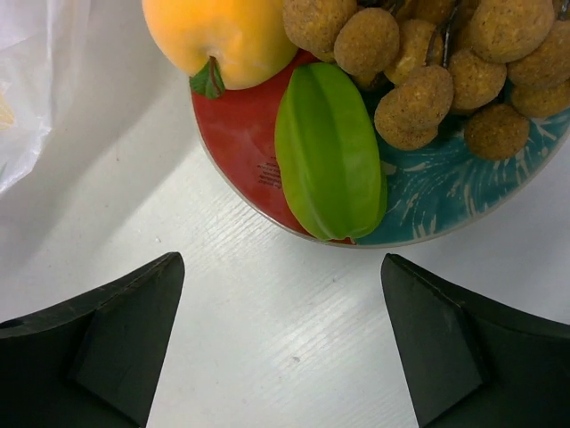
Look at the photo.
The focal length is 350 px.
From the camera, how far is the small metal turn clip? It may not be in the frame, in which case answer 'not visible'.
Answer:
not visible
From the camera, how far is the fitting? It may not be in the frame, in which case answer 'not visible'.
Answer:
not visible
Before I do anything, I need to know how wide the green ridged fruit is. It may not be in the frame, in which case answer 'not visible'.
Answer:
4.7 cm
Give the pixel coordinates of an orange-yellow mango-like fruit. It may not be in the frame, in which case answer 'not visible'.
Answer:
(223, 35)
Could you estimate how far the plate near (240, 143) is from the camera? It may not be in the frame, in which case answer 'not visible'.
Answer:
20.7 cm
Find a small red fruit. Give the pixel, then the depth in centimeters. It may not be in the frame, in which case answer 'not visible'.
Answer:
not visible
